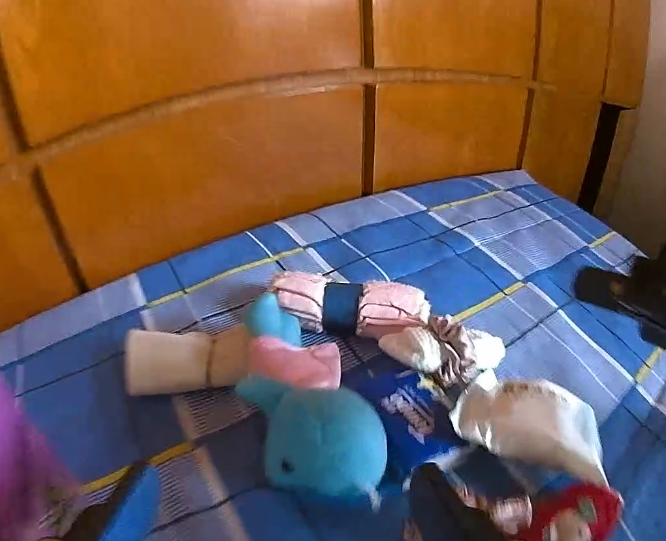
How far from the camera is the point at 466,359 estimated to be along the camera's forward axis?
0.853 feet

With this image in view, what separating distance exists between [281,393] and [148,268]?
24.8 centimetres

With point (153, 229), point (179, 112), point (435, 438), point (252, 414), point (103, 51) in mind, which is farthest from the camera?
point (153, 229)

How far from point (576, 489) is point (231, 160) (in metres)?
0.42

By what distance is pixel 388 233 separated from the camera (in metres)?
0.45

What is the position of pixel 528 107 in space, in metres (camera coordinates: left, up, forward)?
(-0.367, 0.322, 0.650)

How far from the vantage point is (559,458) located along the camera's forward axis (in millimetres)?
189

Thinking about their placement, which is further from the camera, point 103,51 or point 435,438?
point 103,51

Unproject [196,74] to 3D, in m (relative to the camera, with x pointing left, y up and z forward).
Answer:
(0.124, 0.201, 0.349)

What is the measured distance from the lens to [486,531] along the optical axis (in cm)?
6.6

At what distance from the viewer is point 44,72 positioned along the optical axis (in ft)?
0.85

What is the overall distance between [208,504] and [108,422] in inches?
4.06

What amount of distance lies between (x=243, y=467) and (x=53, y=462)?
11.8 cm

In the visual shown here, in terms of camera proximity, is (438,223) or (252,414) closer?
(252,414)

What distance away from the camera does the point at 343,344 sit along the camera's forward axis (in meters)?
0.31

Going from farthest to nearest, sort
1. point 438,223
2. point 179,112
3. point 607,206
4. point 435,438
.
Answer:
point 607,206, point 438,223, point 179,112, point 435,438

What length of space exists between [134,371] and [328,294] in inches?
6.09

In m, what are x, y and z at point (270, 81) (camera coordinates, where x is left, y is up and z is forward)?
(0.059, 0.207, 0.397)

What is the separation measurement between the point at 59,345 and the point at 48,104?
0.23m

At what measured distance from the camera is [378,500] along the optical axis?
0.21 metres

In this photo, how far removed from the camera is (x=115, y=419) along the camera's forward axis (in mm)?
242

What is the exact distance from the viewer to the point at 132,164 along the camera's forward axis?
1.171 feet

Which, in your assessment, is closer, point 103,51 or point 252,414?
point 252,414
